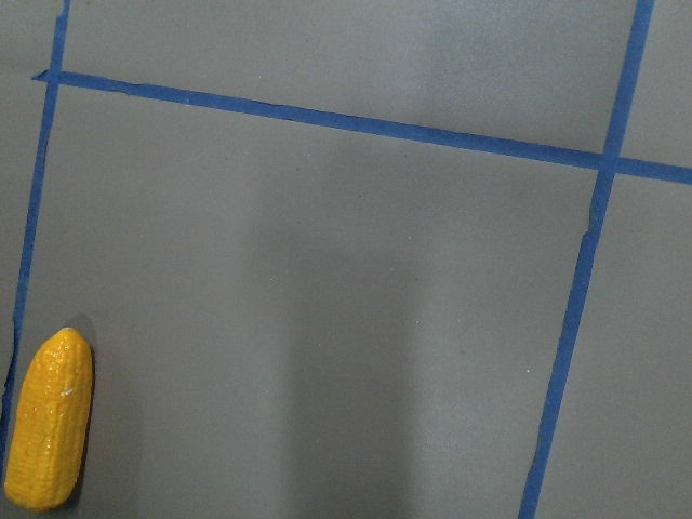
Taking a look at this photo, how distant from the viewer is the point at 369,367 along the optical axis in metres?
0.345

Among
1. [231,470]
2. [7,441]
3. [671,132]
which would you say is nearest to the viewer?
[671,132]

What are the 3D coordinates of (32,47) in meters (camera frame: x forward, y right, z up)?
(0.379, -0.239, 0.161)

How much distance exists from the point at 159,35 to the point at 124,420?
11.31 inches

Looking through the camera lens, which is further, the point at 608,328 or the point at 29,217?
the point at 29,217

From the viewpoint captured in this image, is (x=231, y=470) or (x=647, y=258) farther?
(x=231, y=470)

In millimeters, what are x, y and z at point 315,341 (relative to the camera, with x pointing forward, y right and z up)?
(351, -23, -59)

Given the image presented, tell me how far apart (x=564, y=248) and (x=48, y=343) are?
36.2 cm

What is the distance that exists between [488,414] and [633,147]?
193mm

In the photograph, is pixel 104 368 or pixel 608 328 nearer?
pixel 608 328

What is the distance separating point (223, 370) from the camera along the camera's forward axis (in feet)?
1.196

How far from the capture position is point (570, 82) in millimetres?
313

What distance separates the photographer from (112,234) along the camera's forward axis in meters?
0.375

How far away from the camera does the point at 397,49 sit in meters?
0.331

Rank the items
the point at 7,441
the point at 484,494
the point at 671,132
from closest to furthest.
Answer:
the point at 671,132 → the point at 484,494 → the point at 7,441

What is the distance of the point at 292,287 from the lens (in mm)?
352

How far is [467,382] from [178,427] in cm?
21.4

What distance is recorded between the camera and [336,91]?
339mm

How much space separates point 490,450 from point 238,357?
0.185 metres

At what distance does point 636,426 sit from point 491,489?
0.331 ft

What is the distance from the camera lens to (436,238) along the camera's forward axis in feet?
1.091

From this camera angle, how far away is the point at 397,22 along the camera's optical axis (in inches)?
13.00

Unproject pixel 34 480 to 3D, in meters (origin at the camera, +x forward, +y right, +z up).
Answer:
(0.353, -0.222, -0.158)
